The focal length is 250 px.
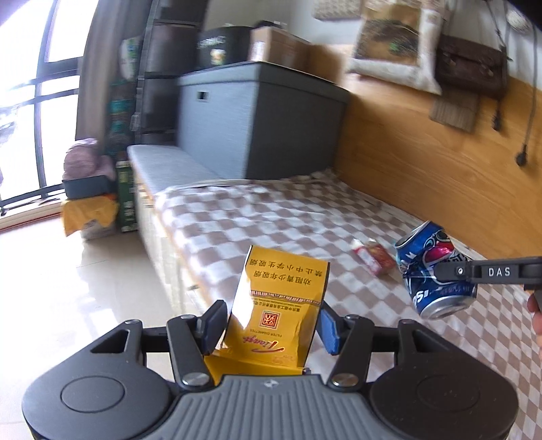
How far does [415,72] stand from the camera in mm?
437

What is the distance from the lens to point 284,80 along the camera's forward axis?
0.556 meters

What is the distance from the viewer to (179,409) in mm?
48

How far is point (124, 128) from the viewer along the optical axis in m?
1.297

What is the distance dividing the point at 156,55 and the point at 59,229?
4.154 feet

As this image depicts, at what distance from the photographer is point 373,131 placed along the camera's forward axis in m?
0.695

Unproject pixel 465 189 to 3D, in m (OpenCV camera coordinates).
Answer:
(0.517, -0.153, 0.511)

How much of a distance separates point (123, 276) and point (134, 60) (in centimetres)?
130.1

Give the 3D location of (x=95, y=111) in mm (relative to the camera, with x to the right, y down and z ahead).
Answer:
(-1155, -893, 1179)

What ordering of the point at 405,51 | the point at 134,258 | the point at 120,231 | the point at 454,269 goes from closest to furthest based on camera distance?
1. the point at 454,269
2. the point at 405,51
3. the point at 134,258
4. the point at 120,231

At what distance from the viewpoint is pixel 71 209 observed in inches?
40.78

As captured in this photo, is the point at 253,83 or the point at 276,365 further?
the point at 253,83

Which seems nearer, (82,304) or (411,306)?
(411,306)

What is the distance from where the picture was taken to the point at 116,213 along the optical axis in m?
1.248

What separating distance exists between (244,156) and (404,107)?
0.498m

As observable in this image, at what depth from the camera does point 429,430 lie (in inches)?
1.41

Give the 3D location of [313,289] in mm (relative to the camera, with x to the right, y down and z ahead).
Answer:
(23, 23, 136)

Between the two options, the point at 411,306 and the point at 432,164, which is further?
the point at 432,164

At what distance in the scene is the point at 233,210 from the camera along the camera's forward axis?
558 mm

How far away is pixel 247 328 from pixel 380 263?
36.9 cm

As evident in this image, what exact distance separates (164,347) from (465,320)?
487mm

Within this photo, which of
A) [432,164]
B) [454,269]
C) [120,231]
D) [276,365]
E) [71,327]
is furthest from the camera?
[120,231]
